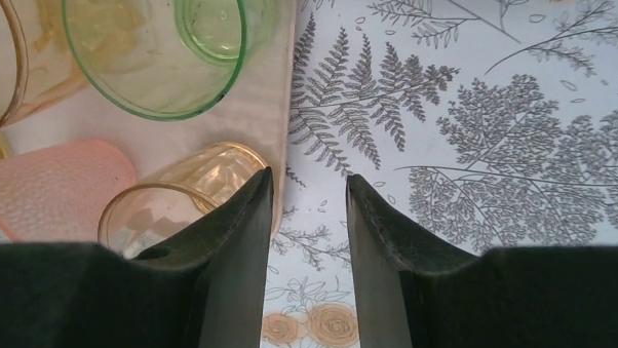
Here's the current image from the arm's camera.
> If a curtain were drawn across the photo starting from the left edge, would the pink tumbler at pixel [50, 193] be hidden before the centre is?
yes
> For the pink tumbler at pixel [50, 193] to stay on its side of the gripper but get farther away, must it move right or left in the camera's view?
left
